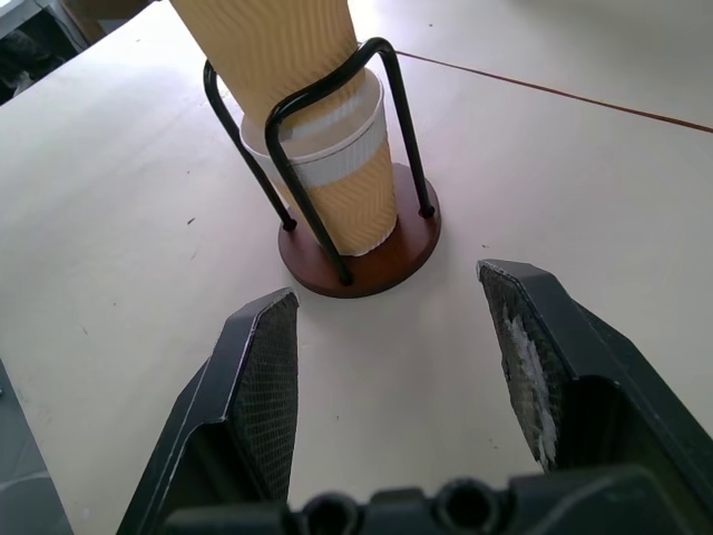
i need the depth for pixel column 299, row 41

0.154 meters.

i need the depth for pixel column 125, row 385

0.257 meters.

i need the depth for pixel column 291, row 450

0.084 meters.

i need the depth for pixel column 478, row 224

0.260 meters.

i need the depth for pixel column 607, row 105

0.298 meters.

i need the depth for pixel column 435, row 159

0.297 meters.

